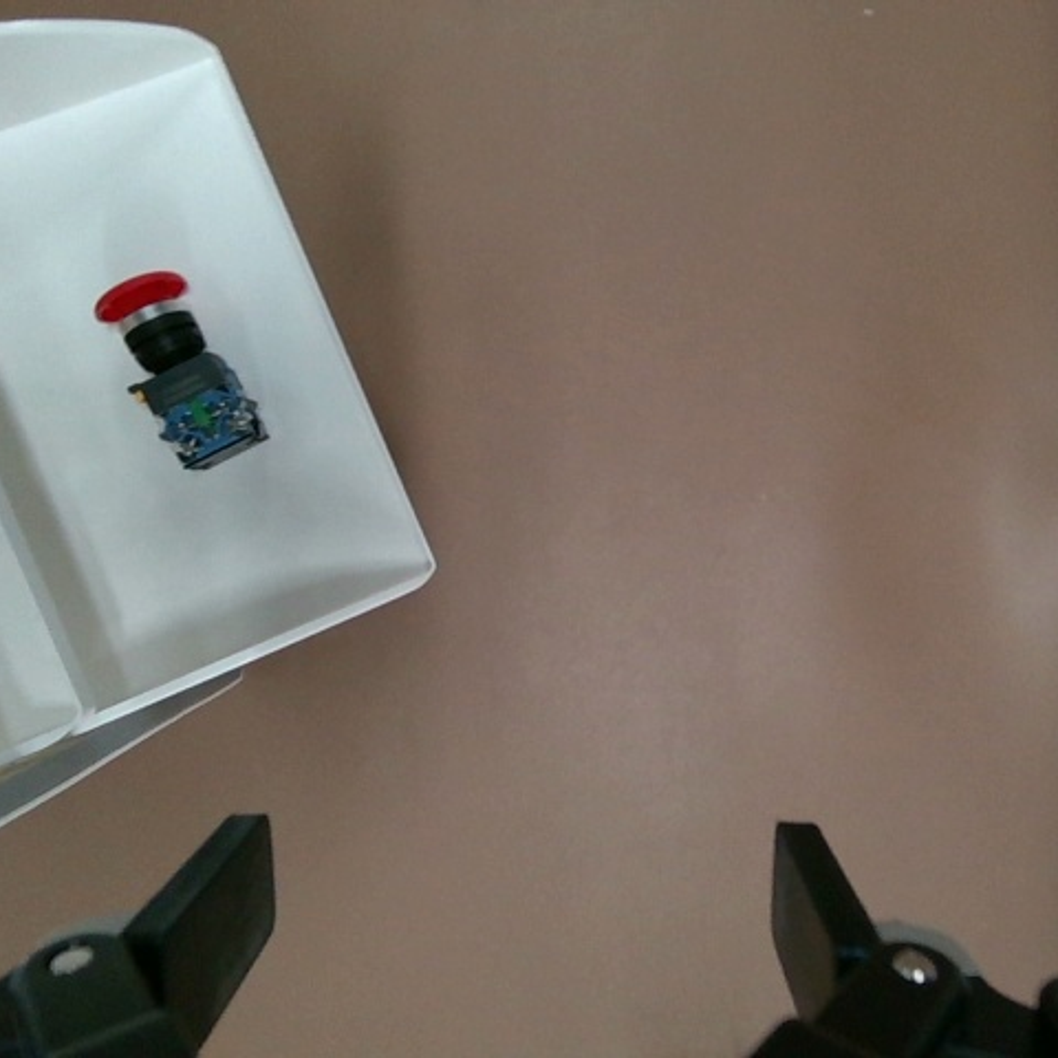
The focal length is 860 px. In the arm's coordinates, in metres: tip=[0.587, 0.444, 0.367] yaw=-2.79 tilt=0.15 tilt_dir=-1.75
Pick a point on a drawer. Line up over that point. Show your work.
Drawer: at (353, 422)
Where the gripper would land: (518, 638)
Gap right in the image ≈ -0.073 m
Gap up in the image ≈ 0.114 m
Image right, in the arm's axes = (cos(yaw), sin(yaw)) = (cos(-2.79), sin(-2.79)) = (-0.939, -0.344)
Image up, in the arm's axes = (-sin(yaw), cos(yaw)) = (0.344, -0.939)
Move = gap right × image right + gap up × image up = -0.073 × (-0.939, -0.344) + 0.114 × (0.344, -0.939) = (0.108, -0.082) m
Target = tip + move = (0.587, 0.444) + (0.108, -0.082) = (0.695, 0.362) m
Distance to move = √(0.108² + (-0.082)²) = 0.136 m
Lined up before moving (within 0.02 m)? 0.136 ≥ 0.02, so no
